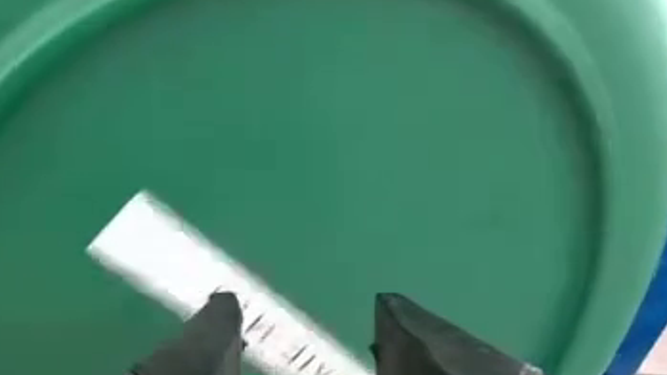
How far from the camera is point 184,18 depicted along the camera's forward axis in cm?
9.8

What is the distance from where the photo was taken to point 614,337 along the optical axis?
0.17 m

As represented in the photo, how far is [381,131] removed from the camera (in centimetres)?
12.3

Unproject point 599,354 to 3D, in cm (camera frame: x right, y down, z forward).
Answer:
(6.9, 4.4, 17.1)

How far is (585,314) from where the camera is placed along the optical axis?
16.2 centimetres

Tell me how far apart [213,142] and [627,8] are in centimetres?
9.0

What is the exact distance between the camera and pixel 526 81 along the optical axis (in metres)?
0.13

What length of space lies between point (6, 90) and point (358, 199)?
68mm

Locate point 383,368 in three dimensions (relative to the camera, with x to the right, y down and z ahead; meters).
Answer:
(0.008, 0.029, 0.099)

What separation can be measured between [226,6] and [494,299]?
91mm

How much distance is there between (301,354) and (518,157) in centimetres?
6.2

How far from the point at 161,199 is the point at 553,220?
87 mm

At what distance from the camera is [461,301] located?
0.14 metres

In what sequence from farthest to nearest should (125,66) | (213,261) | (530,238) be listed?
(530,238), (213,261), (125,66)

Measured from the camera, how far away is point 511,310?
0.15 metres

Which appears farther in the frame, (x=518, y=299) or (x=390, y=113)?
(x=518, y=299)

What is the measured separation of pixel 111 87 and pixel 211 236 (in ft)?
0.11

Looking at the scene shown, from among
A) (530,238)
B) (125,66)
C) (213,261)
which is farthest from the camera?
(530,238)

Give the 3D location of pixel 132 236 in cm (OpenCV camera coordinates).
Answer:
(-3.8, 0.9, 11.1)

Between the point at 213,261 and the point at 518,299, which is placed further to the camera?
the point at 518,299

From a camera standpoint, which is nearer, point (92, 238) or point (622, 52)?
point (92, 238)

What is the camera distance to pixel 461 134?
12.9 cm

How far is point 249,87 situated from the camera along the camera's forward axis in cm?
10.8
